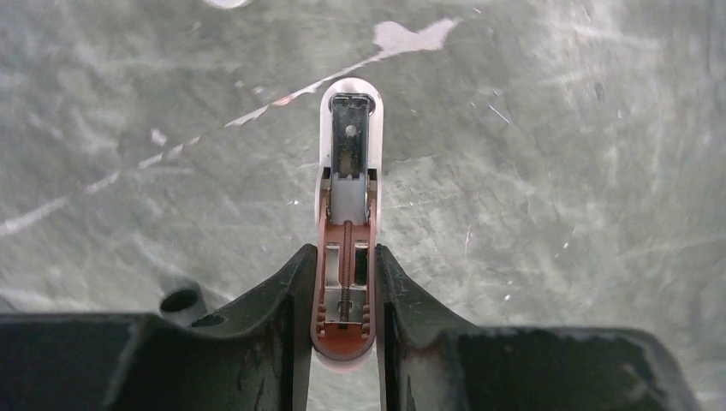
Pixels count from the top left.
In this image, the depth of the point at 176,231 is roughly 215 millimetres.
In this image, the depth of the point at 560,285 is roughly 206 millimetres.
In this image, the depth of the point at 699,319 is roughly 209 millimetres.
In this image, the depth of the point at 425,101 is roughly 166 millimetres.
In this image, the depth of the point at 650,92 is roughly 155 millimetres.
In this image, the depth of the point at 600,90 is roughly 156 millimetres.
